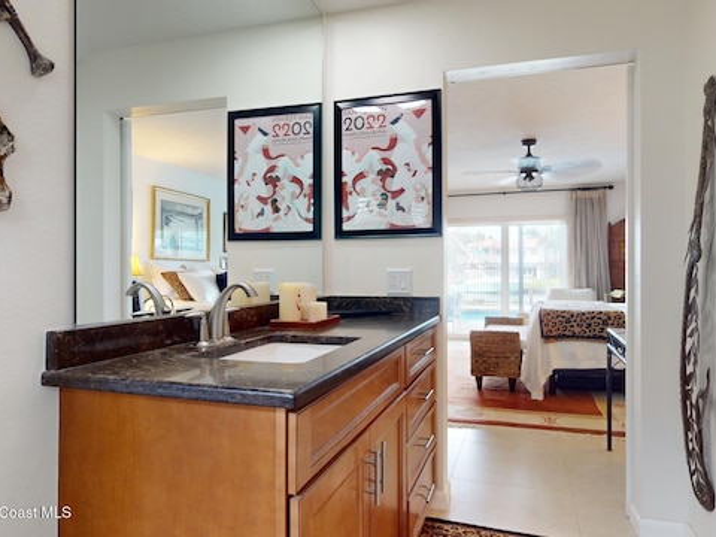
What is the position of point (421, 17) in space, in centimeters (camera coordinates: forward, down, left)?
(212, -120, -31)

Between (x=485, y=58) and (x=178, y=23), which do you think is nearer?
(x=178, y=23)

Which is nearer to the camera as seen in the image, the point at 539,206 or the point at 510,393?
the point at 510,393

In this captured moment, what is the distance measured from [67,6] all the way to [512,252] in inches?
266

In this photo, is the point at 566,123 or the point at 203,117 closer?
the point at 203,117

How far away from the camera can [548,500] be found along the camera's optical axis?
2.18 metres

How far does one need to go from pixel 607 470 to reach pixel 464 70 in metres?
2.31

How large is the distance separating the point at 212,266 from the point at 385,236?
0.84 meters

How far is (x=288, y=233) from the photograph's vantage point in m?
2.22

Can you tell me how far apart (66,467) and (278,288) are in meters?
1.15

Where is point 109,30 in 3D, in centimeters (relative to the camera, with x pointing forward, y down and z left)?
(123, -64, 67)

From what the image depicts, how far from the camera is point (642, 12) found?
6.03 feet

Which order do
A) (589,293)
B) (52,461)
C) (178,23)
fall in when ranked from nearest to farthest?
(52,461) < (178,23) < (589,293)

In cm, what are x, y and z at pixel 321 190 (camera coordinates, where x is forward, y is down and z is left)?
(225, -39, 18)

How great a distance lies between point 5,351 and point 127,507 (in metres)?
0.40

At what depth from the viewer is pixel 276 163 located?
2.23 metres

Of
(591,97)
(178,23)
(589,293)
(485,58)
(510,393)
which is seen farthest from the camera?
(589,293)

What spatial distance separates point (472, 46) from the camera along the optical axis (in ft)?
6.73

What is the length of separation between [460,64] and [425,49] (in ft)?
0.61

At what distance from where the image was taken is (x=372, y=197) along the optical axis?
218cm

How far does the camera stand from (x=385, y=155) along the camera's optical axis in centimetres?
216

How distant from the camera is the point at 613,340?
2.40m

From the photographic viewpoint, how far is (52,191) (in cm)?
101
